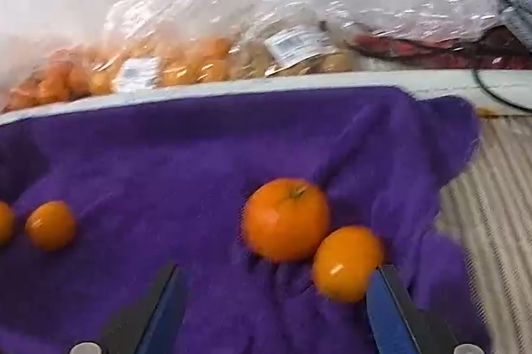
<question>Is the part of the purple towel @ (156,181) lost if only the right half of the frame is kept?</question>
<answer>yes</answer>
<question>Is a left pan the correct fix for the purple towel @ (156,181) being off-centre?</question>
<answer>yes</answer>
